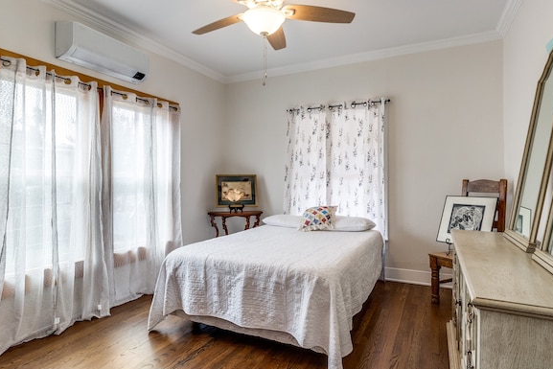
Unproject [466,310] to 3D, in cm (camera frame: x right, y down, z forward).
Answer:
(80, 53, 137)

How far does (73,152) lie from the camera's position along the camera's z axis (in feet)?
8.74

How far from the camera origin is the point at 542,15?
81.9 inches

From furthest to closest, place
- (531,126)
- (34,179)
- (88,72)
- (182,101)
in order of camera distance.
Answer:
1. (182,101)
2. (88,72)
3. (34,179)
4. (531,126)

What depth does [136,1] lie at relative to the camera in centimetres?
269

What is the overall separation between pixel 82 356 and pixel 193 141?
106 inches

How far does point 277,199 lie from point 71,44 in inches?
113

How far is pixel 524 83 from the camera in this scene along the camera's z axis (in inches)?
99.3

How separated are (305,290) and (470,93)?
2.89 metres

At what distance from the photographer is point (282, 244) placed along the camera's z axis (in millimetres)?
2788

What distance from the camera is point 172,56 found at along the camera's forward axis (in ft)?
12.4

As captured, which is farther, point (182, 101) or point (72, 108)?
point (182, 101)

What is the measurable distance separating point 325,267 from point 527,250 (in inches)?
41.0

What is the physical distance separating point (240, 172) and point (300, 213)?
1137 millimetres

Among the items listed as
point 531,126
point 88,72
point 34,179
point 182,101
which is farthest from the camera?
point 182,101

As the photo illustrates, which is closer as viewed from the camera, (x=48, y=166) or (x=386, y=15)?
(x=48, y=166)

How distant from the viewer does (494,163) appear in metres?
3.39

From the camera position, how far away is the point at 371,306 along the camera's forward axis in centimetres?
305

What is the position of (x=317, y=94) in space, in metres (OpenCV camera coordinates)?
(0.53, -1.17, 4.21)

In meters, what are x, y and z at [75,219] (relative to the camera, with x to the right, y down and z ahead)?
(-1.70, 0.30, 2.65)

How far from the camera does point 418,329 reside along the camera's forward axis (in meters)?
2.57

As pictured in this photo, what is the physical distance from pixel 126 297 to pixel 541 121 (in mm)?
3563

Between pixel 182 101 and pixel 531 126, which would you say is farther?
pixel 182 101
